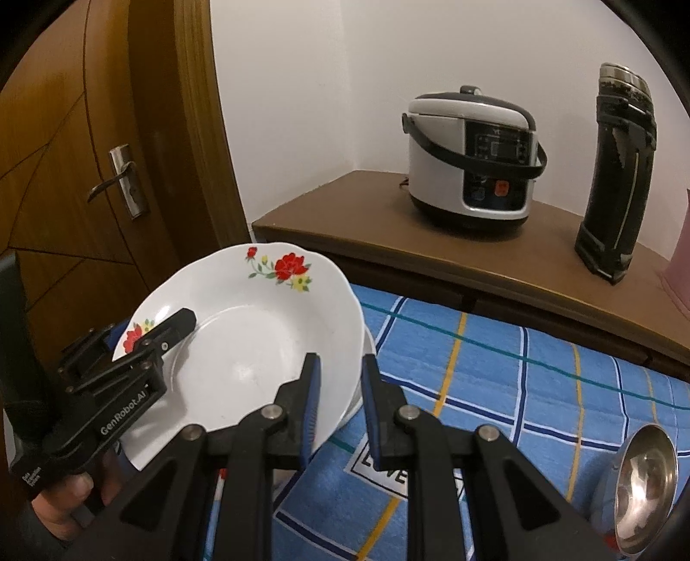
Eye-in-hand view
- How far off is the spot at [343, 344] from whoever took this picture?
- It's about 13.1 cm away.
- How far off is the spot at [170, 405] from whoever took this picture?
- It's about 13.7 cm away.
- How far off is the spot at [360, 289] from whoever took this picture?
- It's about 34.0 cm away.
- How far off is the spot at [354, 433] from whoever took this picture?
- It's about 19.4 cm away.
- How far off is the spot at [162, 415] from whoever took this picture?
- It's about 13.0 cm away.
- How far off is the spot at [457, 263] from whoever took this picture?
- It's about 29.2 cm away.
